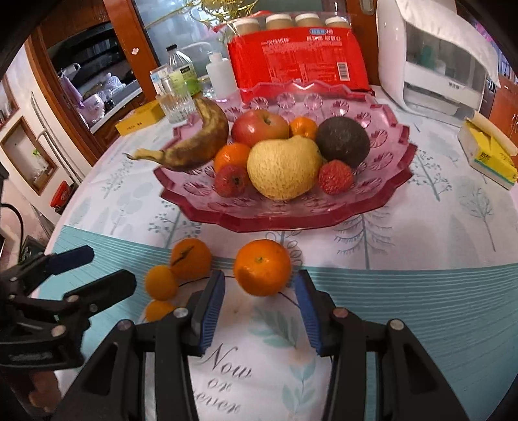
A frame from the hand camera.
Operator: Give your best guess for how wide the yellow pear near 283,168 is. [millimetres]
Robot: approx. 68 mm
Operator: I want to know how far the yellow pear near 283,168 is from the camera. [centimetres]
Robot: approx. 15.8 cm
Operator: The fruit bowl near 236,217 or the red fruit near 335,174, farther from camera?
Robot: the red fruit
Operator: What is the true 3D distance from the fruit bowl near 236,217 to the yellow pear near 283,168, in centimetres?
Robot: approx. 6.4 cm
